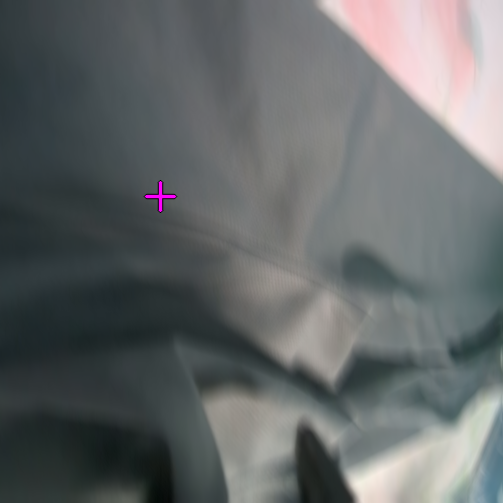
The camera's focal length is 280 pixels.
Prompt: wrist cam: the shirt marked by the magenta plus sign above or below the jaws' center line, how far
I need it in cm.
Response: up 6.8 centimeters

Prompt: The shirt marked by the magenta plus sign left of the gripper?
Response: yes

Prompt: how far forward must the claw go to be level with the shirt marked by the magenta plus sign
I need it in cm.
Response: 2.7 centimeters

